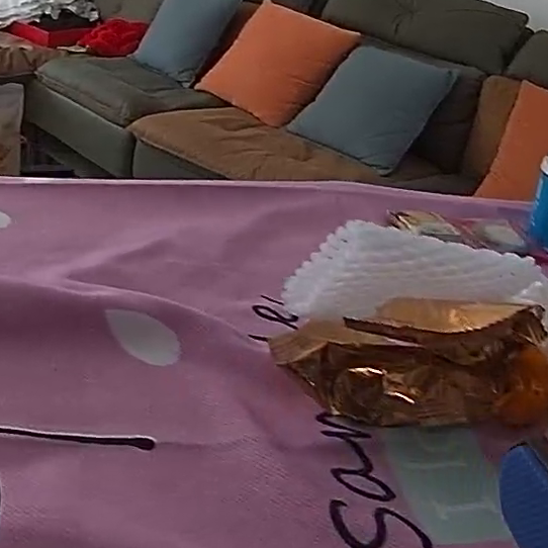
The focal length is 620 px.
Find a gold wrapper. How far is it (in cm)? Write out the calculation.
Location: (430, 362)
Edges: (413, 424), (414, 299)
Size in pixels = √((414 - 413)² + (424 - 299)²) = 125 px
Physical size ≈ 5.3 cm
Distance = focal length · physical size / size in pixels = 620 · 5.3 / 125 = 26.3 cm
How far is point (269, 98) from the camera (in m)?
1.899
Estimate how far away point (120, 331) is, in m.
0.279
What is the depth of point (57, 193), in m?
0.404
